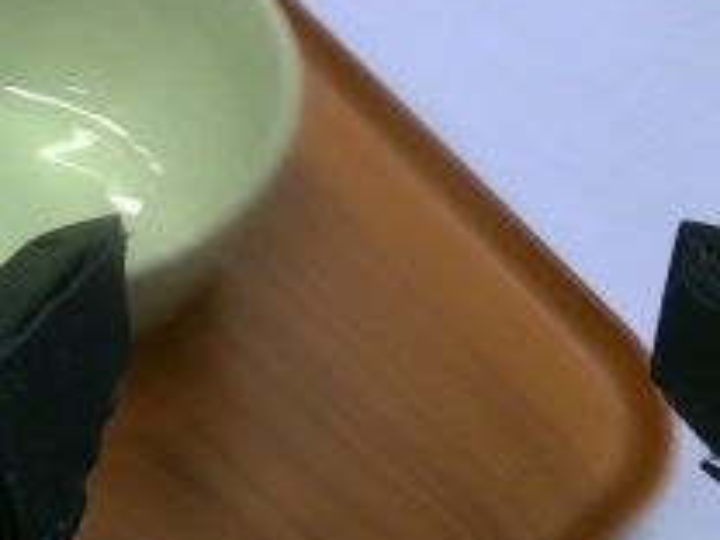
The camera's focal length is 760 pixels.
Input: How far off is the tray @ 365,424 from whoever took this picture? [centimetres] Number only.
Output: 18.6
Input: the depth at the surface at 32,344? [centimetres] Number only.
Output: 7.0
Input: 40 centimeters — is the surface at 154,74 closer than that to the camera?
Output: yes
